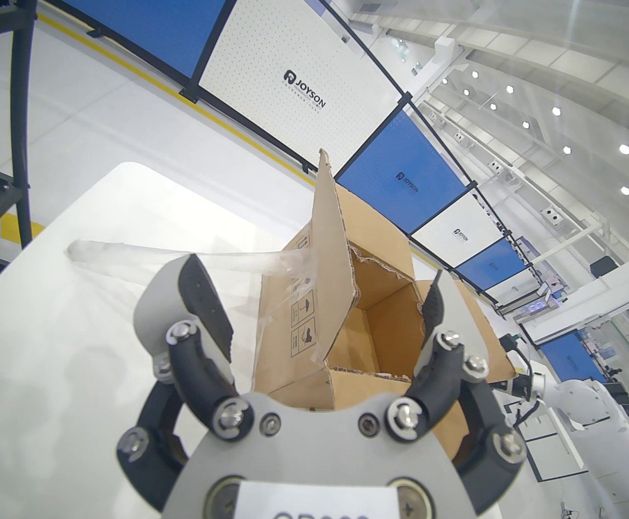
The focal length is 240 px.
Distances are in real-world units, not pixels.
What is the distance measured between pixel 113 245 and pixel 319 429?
0.38 m

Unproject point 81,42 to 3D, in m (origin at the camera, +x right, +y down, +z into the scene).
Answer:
(-1.673, -1.525, 1.426)

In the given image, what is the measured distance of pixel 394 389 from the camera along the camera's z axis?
0.28 meters

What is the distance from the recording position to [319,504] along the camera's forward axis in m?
0.05

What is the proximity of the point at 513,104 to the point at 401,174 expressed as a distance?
521.4 cm

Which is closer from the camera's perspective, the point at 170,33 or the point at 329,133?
the point at 170,33

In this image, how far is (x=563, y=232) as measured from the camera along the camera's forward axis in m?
4.74

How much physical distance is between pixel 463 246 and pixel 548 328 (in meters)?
3.25

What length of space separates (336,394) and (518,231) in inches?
265.35

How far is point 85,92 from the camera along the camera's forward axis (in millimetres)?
1230

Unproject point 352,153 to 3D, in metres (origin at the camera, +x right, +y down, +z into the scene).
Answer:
(0.330, -1.093, 2.397)

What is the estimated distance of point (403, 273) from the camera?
1.685 feet

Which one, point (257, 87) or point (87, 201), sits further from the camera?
point (257, 87)

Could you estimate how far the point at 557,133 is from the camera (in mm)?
4665

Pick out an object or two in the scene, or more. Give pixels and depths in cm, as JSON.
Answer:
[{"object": "box", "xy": [284, 304], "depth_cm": 33.9}]

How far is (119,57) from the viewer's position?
1580 mm

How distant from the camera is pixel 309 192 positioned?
2.28 metres

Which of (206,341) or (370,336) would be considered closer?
(206,341)
